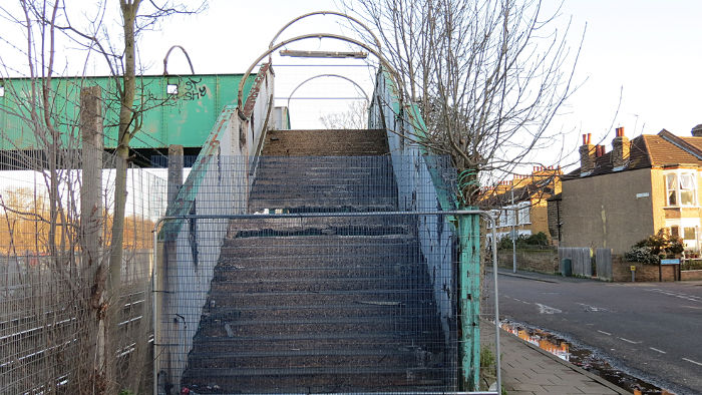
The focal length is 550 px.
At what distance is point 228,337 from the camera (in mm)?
5699

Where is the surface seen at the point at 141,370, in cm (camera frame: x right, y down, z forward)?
(-200, 166, 523)

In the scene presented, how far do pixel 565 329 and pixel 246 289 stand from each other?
9.20 meters

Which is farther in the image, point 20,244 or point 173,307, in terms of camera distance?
point 173,307

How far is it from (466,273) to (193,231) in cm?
302

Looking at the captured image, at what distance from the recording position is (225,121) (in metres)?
8.48

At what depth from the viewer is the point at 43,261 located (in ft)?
13.7

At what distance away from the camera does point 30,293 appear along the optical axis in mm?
4160

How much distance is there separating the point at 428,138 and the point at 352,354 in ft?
8.93

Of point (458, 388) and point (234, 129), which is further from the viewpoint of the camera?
point (234, 129)

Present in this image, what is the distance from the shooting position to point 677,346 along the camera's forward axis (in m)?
10.4

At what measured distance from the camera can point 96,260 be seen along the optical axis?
438 centimetres

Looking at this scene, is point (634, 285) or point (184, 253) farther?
point (634, 285)

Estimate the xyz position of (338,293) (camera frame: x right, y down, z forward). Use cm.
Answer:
(-13, 103, 586)

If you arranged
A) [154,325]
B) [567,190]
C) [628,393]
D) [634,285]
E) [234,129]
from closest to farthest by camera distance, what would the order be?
[154,325], [628,393], [234,129], [634,285], [567,190]

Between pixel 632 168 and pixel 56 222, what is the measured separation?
33.9 metres

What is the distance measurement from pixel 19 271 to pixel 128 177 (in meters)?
1.83

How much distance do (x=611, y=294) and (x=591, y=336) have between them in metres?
10.9

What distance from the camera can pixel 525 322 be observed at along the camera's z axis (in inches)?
561

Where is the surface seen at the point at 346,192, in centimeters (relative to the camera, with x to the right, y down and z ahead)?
(-7, -7, 839)

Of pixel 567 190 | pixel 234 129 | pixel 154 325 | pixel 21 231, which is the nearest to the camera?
pixel 21 231

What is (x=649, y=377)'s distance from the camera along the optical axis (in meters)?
8.13

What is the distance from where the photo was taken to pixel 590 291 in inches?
912
